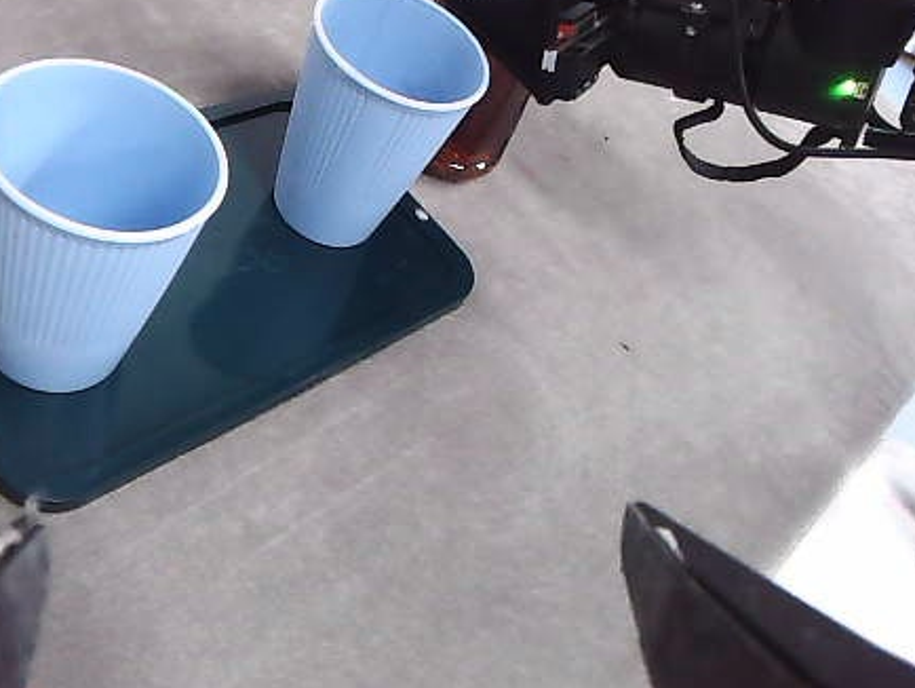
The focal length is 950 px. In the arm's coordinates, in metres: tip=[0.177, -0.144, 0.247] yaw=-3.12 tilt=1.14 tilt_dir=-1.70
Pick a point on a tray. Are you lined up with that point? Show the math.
Tray: pixel (268, 311)
Spot straight below the gripper: below the picture
Gap right in the picture ≈ 0.033 m
Gap up in the picture ≈ 0.242 m
Picture right, in the arm's axes = (cos(yaw), sin(yaw)) = (cos(-3.12), sin(-3.12)) = (-1.000, -0.022)
Picture up, in the arm's axes = (-sin(yaw), cos(yaw)) = (0.022, -1.000)
Move = gap right * picture right + gap up * picture up = 0.033 * (-1.000, -0.022) + 0.242 * (0.022, -1.000) = (-0.028, -0.243) m
Goal = tip + move = (0.177, -0.144) + (-0.028, -0.243) = (0.149, -0.387) m
Distance to move = sqrt((-0.028)^2 + (-0.243)^2) = 0.245 m
Lined up (within 0.02 m)? 0.245 >= 0.02, so no
